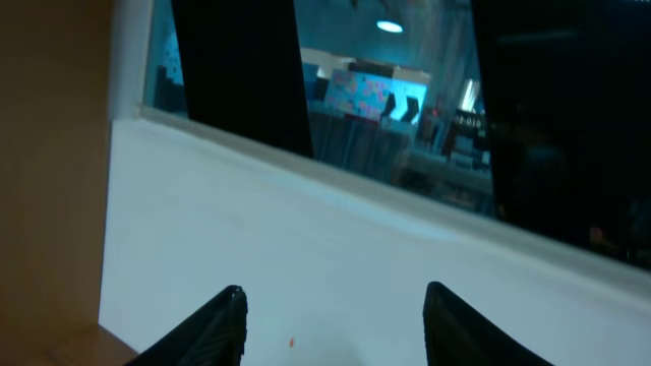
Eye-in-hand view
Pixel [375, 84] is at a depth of 38.9 centimeters.
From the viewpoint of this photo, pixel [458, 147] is 35.7 centimeters away.
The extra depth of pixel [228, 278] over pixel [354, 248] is 7.3 centimeters.
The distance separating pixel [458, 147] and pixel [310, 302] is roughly 23.9 centimeters.
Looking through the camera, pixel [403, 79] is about 37.6 centimeters away.
